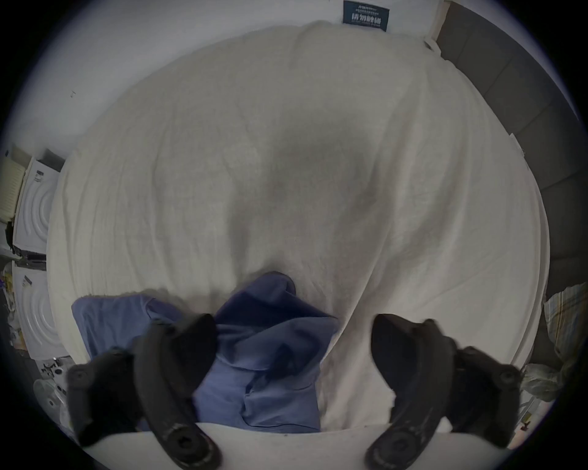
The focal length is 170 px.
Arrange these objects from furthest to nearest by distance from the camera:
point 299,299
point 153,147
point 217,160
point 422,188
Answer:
point 153,147 → point 217,160 → point 422,188 → point 299,299

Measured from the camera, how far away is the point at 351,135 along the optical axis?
0.165 metres

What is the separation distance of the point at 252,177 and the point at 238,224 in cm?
5.0

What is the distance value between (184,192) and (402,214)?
0.235m

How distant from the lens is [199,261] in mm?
161

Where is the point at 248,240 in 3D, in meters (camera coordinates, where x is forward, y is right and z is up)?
(0.159, -0.043, -0.005)

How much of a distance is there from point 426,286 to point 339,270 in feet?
0.307

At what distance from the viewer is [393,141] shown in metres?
0.157

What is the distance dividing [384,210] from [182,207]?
212mm

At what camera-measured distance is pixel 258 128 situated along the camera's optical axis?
0.588 ft

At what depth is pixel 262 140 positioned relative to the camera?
0.575 feet

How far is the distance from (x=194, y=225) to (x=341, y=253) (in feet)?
0.496

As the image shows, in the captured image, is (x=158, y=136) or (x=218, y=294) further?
(x=158, y=136)

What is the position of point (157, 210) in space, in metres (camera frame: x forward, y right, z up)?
(0.175, -0.173, 0.032)

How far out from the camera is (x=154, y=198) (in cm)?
17.9

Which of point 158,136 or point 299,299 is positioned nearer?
point 299,299

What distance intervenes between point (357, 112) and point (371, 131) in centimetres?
3.4

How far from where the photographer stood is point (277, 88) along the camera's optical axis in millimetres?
192

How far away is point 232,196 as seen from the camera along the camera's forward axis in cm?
16.7

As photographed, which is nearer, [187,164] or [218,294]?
[218,294]

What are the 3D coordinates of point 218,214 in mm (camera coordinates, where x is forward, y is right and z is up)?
(166, -77, 21)

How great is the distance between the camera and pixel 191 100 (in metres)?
0.210

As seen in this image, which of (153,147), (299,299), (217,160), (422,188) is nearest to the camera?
(299,299)
